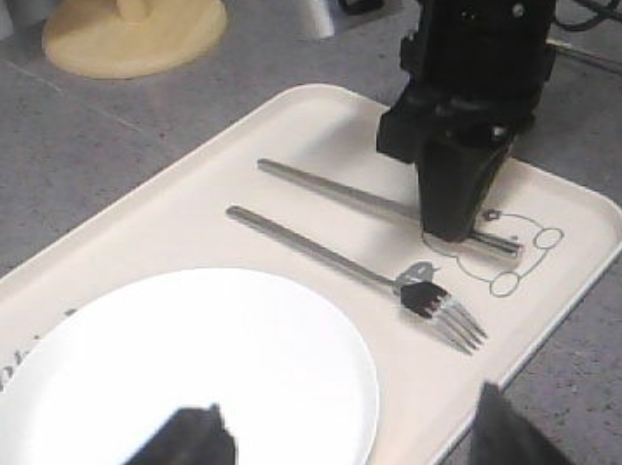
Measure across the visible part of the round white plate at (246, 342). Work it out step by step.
Actual size ≈ 17.9 cm
Edges: (12, 380), (369, 452)
Size in the image = √((369 − 12)² + (452 − 380)²) = 364 px
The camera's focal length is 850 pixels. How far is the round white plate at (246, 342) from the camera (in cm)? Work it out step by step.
Depth = focal length × actual size / size in the image = 850 × 17.9 / 364 = 41.8 cm
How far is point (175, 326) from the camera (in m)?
0.460
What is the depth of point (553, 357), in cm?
44.0
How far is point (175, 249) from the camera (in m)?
0.511
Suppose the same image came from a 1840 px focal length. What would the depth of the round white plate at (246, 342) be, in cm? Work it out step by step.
Depth = focal length × actual size / size in the image = 1840 × 17.9 / 364 = 90.5 cm
